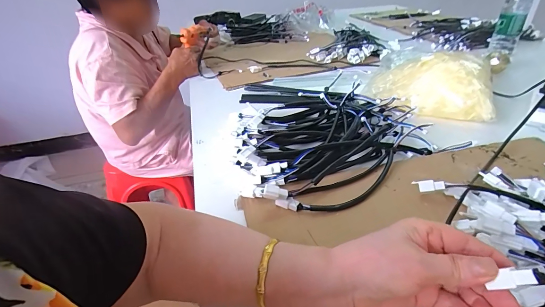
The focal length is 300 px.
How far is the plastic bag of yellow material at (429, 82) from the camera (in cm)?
61.6
